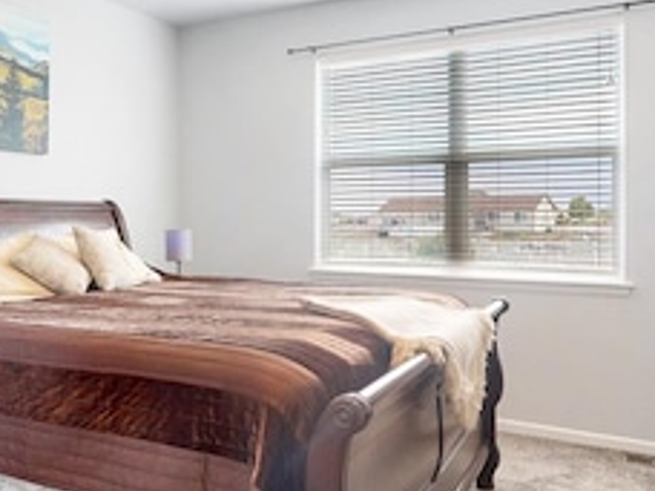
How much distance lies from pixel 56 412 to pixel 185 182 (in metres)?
3.42

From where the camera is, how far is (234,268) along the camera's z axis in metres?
4.97

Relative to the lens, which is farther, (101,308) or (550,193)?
(550,193)

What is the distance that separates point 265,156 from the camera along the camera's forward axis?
4.86m

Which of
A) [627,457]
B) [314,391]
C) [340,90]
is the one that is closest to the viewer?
[314,391]

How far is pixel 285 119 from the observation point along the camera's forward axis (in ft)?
15.7

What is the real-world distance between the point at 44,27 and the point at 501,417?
3.50 m

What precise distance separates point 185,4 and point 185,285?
6.97 ft

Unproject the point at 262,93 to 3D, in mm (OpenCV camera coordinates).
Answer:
(-494, -1070, 4836)

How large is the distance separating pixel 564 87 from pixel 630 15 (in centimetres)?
47

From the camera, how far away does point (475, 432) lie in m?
3.11

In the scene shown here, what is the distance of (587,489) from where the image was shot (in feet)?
11.4

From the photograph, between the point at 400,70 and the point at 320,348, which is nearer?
the point at 320,348

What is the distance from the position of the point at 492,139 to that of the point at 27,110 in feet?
8.97

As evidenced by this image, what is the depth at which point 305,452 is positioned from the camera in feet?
5.25

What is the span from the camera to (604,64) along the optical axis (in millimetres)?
4140

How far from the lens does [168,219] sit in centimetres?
507

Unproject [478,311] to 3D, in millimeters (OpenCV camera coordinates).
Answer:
(547, 250, 2923)

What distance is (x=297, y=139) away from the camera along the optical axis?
4769 mm

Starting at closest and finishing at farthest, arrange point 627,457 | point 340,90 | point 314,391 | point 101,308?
point 314,391 → point 101,308 → point 627,457 → point 340,90

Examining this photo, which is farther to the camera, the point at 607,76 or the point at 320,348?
the point at 607,76

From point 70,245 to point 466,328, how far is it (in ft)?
6.43

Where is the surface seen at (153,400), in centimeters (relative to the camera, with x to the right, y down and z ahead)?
(-46, 39, 175)
